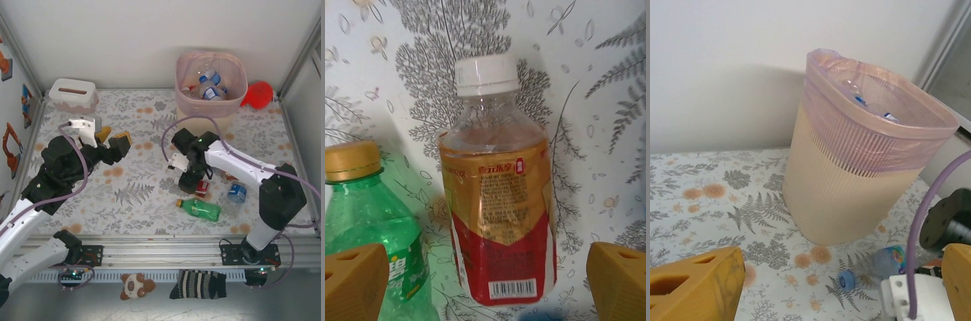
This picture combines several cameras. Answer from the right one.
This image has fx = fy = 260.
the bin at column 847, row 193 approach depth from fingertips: 12 inches
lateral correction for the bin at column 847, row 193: right
